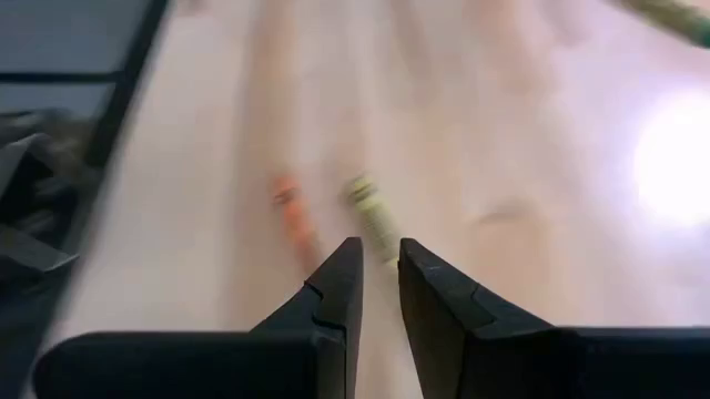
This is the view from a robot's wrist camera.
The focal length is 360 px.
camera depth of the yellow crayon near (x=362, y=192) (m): 0.188
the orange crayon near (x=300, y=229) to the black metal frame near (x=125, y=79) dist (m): 0.162
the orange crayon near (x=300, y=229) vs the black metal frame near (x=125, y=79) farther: black metal frame
